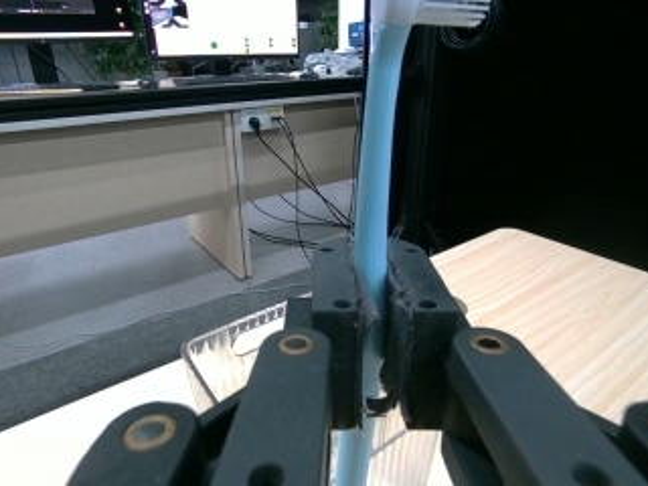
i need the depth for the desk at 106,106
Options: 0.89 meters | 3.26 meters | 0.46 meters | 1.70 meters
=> 0.89 meters
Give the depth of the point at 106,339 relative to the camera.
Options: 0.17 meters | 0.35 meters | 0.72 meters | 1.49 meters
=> 1.49 meters
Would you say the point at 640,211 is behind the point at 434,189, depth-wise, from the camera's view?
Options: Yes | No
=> No
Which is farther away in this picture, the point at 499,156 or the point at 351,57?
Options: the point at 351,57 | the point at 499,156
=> the point at 351,57
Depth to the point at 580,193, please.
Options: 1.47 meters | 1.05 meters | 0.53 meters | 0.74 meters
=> 1.05 meters
